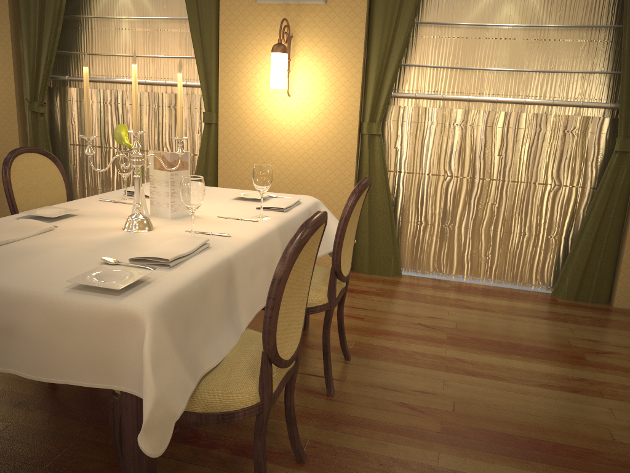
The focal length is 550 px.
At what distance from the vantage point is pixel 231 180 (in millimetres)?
4244

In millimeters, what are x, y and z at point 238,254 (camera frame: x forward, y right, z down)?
(1883, -264, 63)

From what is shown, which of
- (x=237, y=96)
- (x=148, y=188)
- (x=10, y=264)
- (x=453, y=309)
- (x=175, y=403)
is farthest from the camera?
(x=237, y=96)

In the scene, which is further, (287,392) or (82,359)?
(287,392)

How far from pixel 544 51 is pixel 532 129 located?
0.52 meters

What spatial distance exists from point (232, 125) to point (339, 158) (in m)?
0.86

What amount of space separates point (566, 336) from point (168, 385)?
263cm

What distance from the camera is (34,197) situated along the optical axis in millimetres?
2780

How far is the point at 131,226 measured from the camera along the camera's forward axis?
6.65 feet

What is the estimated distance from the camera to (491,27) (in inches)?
148

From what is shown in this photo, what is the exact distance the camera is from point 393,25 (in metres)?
3.72

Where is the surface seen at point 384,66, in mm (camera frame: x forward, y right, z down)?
(3792, 485, -1178)

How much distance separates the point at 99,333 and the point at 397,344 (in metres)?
1.91

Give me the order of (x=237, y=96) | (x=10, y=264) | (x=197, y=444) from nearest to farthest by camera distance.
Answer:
(x=10, y=264)
(x=197, y=444)
(x=237, y=96)

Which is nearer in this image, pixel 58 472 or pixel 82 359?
pixel 82 359

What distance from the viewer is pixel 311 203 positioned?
2.79m

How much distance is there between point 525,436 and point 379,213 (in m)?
2.11

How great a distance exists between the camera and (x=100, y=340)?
1380 mm

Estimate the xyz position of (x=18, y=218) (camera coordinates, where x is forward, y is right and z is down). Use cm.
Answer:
(213, -116, -7)

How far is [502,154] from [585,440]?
2.21 meters

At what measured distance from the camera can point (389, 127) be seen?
4.03m

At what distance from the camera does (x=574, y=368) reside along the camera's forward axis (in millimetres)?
2799

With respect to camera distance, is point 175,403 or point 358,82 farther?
point 358,82
